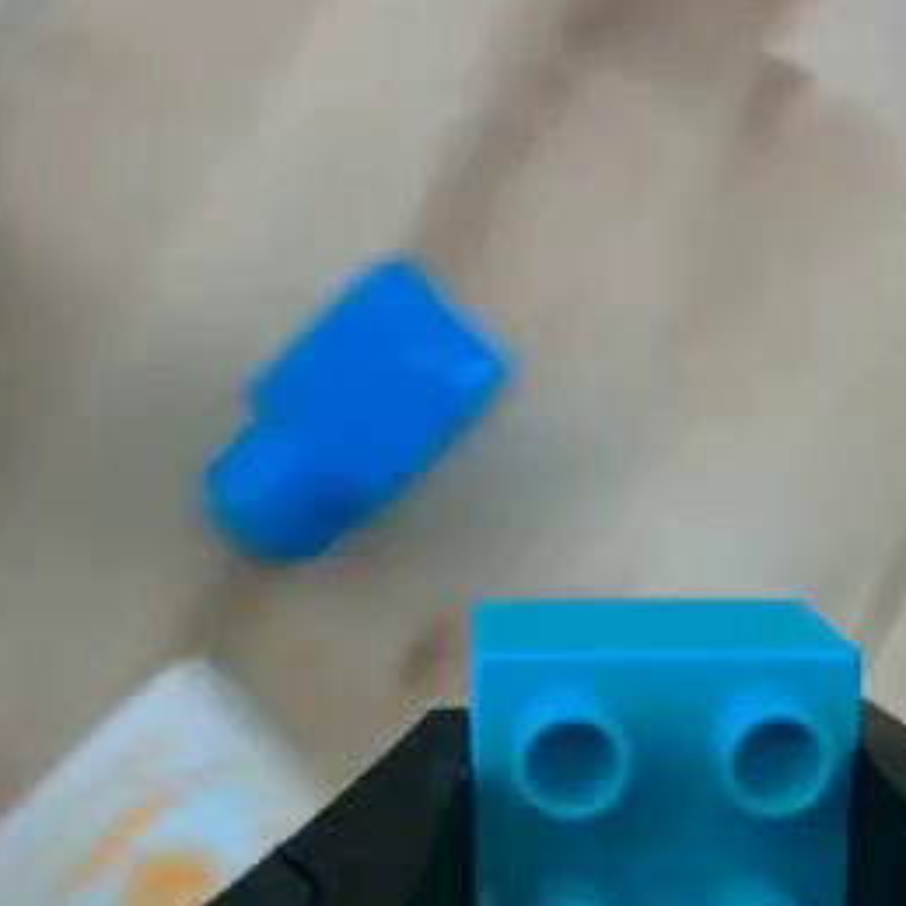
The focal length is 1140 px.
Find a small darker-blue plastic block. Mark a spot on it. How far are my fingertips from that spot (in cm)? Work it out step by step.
Where the fingertips would meet: at (653, 751), depth ≈ 11.0 cm
Small darker-blue plastic block: at (351, 411), depth ≈ 20.9 cm
Forward = object depth - fingertip depth = 20.9 - 11.0 = 9.9 cm
Right of the fingertips ≈ -4.6 cm
Down from the fingertips ≈ -4.5 cm
Distance = sqrt(forward^2 + right^2 + down^2) = sqrt(9.9^2 + (-4.6)^2 + (-4.5)^2) = 11.8 cm
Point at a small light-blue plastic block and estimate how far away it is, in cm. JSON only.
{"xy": [666, 848], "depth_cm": 9.0}
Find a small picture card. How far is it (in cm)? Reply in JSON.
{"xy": [103, 830], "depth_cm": 21.5}
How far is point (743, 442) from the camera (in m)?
0.250
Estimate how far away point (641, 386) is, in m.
0.248
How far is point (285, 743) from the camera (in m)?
0.237
